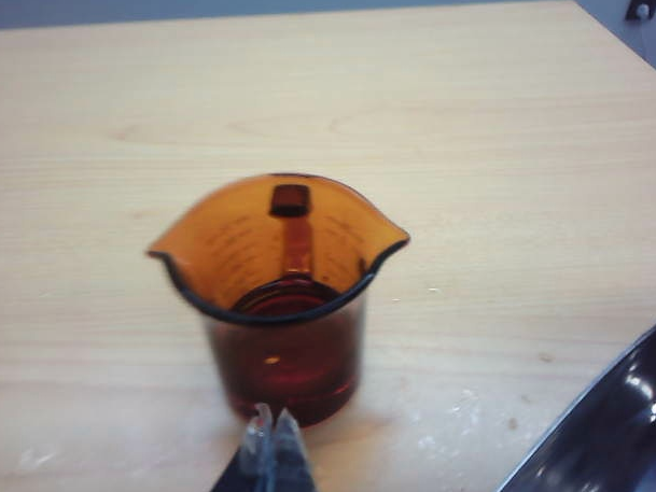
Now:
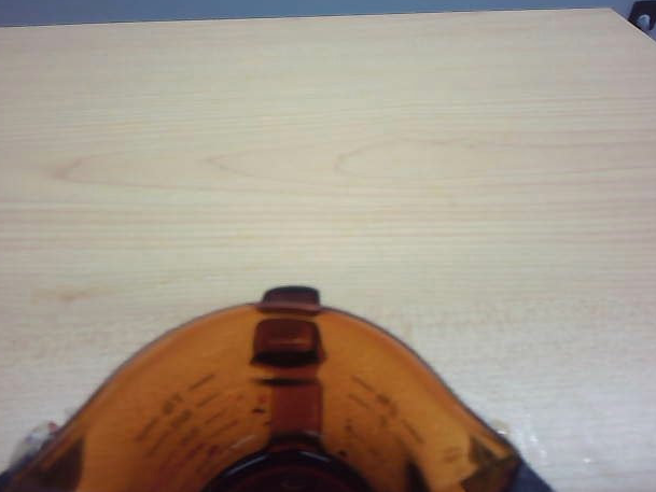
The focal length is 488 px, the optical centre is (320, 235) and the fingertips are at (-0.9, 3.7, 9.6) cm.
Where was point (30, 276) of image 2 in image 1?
[107, 203]
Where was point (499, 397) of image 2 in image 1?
[435, 268]
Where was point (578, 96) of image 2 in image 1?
[531, 72]
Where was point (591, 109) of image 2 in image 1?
[539, 82]
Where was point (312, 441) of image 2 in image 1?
[306, 276]
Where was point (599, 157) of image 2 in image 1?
[538, 117]
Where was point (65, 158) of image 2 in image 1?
[122, 125]
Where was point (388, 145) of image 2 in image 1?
[372, 112]
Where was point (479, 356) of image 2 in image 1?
[425, 245]
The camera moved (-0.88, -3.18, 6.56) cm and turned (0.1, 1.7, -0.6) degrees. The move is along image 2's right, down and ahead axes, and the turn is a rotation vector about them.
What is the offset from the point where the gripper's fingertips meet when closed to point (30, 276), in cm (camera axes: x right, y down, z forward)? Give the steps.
In image 1: (107, 203)
Lens distortion: small
Corrected for the turn = (107, 203) rotated by (-0.1, -1.7, 0.6) degrees = (90, 201)
Parallax in y = 201 - 276 = -75 px
Pixels from centre = 201 - 235 = -34 px
Depth = (focal length × move down - pixels from centre × move ahead) / parallax = (488 × (-3.18) - (-34) × 6.56) / (-75) = (-1551.84 - (-223.04)) / (-75) = -1328.8 / (-75) = 17.7 cm
Right of the camera = (x - centre x) × depth / focal length = (30 - 320) × 17.7 / 488 = -10.5 cm
Down from the camera = (y - centre y) × depth / focal length = (276 - 235) × 17.7 / 488 = 1.5 cm
From the fingertips = (right, down, depth) - fingertips = (-10.5, 1.5, 17.7) - (-0.9, 3.7, 9.6) = (-9.6, -2.2, 8.1) cm
Would the fingertips close on that exact spot? no
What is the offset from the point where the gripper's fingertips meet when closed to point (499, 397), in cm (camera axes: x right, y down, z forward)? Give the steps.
In image 1: (435, 268)
Lens distortion: small
Corrected for the turn = (435, 268) rotated by (-0.1, -1.7, 0.6) degrees = (419, 270)
Parallax in y = 270 - 397 = -127 px
Pixels from centre = 270 - 235 = 35 px
Depth = (focal length × move down - pixels from centre × move ahead) / parallax = (488 × (-3.18) - 35 × 6.56) / (-127) = (-1551.84 - 229.6) / (-127) = -1781.44 / (-127) = 14.0 cm
Right of the camera = (x - centre x) × depth / focal length = (499 - 320) × 14.0 / 488 = 5.1 cm
Down from the camera = (y - centre y) × depth / focal length = (397 - 235) × 14.0 / 488 = 4.6 cm
From the fingertips = (right, down, depth) - fingertips = (5.1, 4.6, 14.0) - (-0.9, 3.7, 9.6) = (6.0, 0.9, 4.4) cm
Would the fingertips close on that exact spot? no
